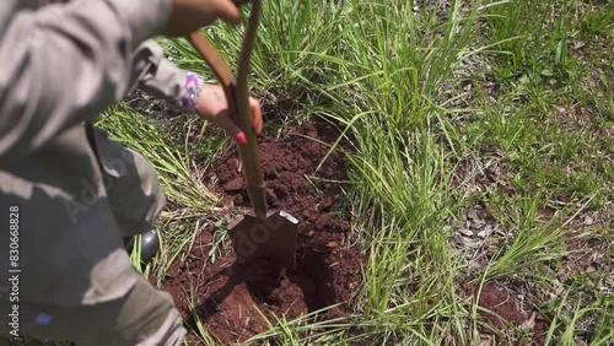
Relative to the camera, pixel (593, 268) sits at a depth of 3.19 meters.
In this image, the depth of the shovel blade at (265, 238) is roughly 3.10 meters.
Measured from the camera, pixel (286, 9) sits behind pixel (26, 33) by 1.43 meters.
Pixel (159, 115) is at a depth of 3.59 meters.
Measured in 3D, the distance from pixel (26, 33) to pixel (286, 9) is 1.54 meters.
